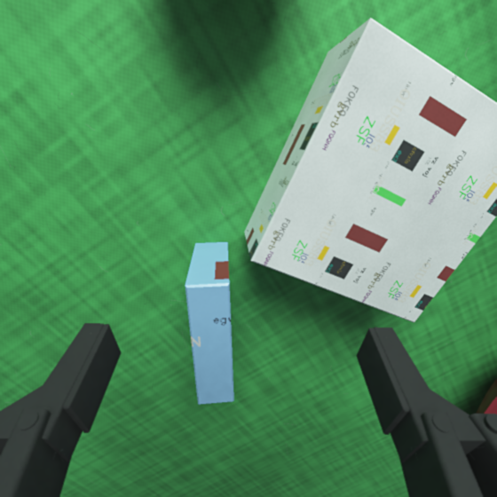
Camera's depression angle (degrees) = 67
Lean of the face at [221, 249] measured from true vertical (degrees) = 0
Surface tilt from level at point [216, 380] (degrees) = 0
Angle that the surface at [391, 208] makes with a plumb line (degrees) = 90
